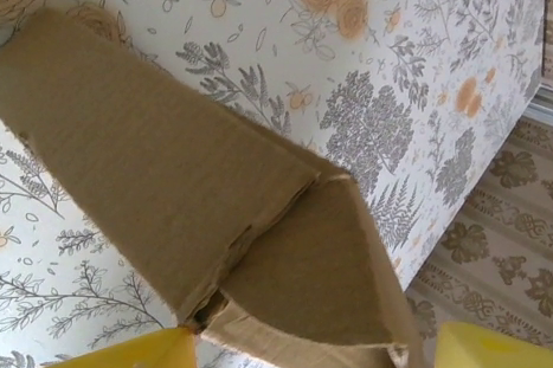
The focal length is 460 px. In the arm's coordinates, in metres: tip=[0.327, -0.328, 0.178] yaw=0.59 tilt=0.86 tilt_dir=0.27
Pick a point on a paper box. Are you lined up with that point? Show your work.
Paper box: at (251, 233)
Going straight down, the gripper lands at: (260, 302)
Error right in the image ≈ 0.002 m
Error up in the image ≈ 0.019 m
Image right, in the arm's axes = (cos(yaw), sin(yaw)) = (cos(0.59), sin(0.59)) = (0.831, 0.556)
Image up, in the arm's axes = (-sin(yaw), cos(yaw)) = (-0.556, 0.831)
Move = error right × image right + error up × image up = 0.002 × (0.831, 0.556) + 0.019 × (-0.556, 0.831) = (-0.009, 0.017) m
Goal = tip + move = (0.327, -0.328) + (-0.009, 0.017) = (0.318, -0.311) m
Distance to move = √((-0.009)² + 0.017²) = 0.019 m
Lined up (within 0.02 m)? 0.019 < 0.02, so yes
